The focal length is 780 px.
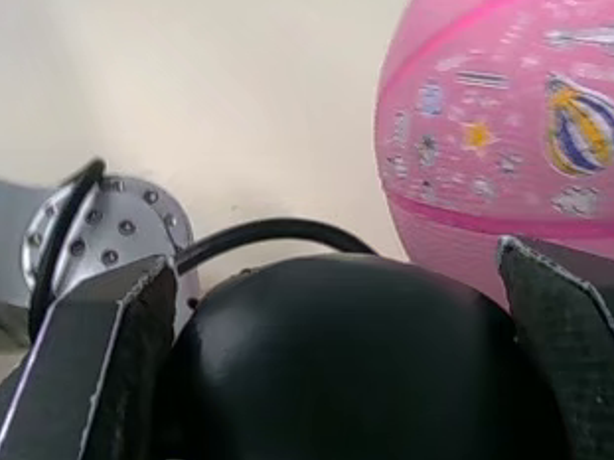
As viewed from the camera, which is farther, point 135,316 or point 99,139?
point 99,139

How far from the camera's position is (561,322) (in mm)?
82

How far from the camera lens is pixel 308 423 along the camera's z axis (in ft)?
0.249

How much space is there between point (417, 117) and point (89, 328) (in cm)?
19.1

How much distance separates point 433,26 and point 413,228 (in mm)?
66

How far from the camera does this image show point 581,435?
76 mm

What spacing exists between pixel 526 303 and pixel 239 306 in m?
0.033

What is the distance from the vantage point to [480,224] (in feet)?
0.768

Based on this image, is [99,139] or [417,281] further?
[99,139]

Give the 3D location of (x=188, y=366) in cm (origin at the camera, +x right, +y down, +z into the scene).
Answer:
(-1.3, 1.5, 8.6)

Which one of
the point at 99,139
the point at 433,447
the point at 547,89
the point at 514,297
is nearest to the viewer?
the point at 433,447

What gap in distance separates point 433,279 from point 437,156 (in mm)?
151

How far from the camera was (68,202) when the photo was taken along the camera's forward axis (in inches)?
10.10

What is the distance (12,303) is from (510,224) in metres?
0.164

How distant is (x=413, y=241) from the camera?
0.866 feet

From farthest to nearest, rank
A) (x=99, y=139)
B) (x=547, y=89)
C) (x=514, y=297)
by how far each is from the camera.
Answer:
(x=99, y=139)
(x=547, y=89)
(x=514, y=297)

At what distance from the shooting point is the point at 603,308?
0.074 meters

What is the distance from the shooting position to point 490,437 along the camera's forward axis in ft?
0.255

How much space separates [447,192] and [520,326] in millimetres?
151

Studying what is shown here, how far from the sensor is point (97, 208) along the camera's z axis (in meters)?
0.260

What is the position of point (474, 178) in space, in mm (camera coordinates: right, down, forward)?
(49, -15, 232)

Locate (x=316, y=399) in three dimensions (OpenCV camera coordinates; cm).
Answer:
(0.1, 1.7, 7.7)
